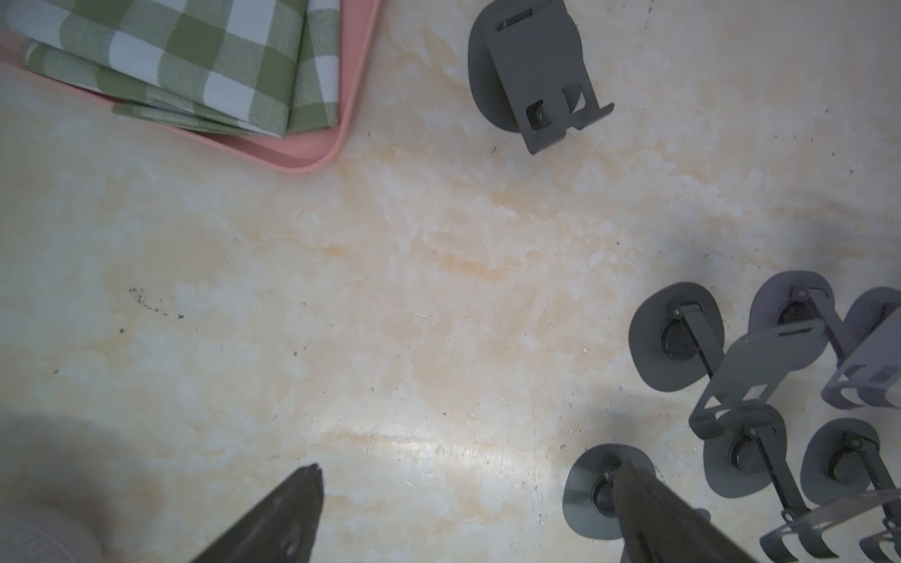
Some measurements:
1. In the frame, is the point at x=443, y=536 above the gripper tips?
no
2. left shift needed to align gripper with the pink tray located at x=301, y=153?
yes
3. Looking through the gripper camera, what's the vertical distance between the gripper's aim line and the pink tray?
7.4 centimeters up
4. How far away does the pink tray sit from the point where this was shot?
approx. 20.6 centimeters
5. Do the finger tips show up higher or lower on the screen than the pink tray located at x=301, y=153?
lower
